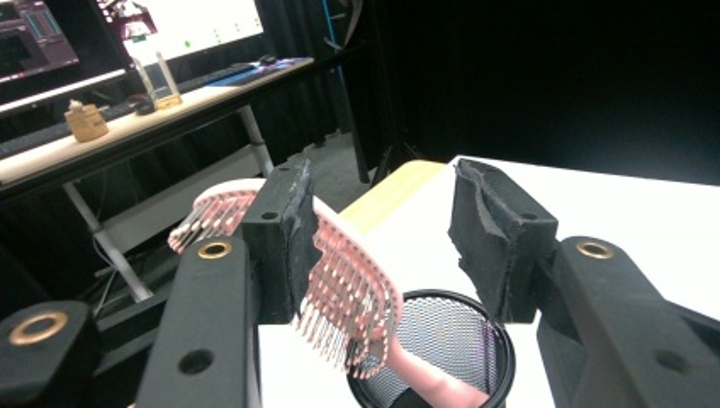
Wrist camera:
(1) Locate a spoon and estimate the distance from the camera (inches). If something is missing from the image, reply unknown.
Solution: unknown
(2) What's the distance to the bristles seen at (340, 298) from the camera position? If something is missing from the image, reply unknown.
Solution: 6.9 in
